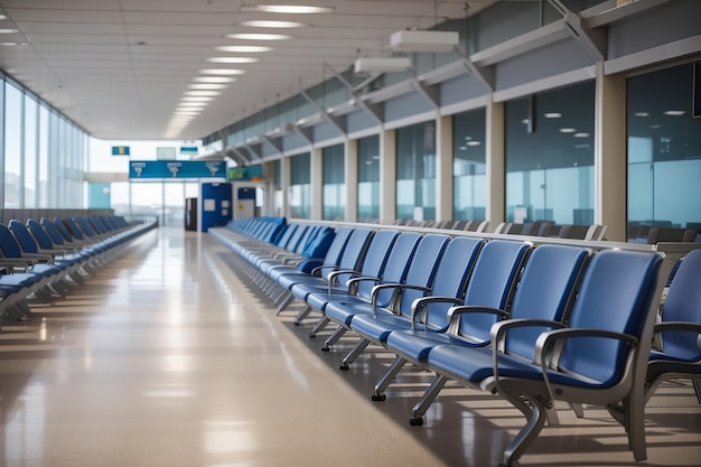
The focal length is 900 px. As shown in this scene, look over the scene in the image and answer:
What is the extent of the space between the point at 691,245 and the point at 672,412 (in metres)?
0.83

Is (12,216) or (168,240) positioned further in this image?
(168,240)

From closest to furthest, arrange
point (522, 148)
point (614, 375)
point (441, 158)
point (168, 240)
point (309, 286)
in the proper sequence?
point (614, 375)
point (309, 286)
point (522, 148)
point (441, 158)
point (168, 240)

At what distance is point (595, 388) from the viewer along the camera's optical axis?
127 inches

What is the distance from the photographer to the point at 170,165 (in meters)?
35.2

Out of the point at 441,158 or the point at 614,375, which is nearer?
the point at 614,375

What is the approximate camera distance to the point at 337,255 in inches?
300

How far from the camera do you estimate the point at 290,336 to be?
700 centimetres

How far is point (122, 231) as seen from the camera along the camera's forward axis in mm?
20172

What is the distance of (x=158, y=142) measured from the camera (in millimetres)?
40688

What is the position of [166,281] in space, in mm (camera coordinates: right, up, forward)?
(-2473, -646, 12070)

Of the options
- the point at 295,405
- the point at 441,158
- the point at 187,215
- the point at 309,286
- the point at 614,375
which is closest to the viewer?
the point at 614,375

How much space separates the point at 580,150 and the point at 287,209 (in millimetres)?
17482

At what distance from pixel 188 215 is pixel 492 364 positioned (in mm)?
35354

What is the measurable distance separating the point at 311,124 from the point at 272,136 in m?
3.63

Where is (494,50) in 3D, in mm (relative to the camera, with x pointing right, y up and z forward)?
(1888, 2395, 11797)

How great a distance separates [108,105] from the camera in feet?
83.1

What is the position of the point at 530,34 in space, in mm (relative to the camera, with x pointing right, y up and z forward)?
(2178, 2416, 10898)

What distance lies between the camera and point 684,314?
4.01 meters

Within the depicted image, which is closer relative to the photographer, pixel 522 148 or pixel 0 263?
pixel 0 263

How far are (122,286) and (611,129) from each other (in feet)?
20.6

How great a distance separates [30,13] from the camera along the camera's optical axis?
1265 cm

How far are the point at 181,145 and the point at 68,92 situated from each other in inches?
708
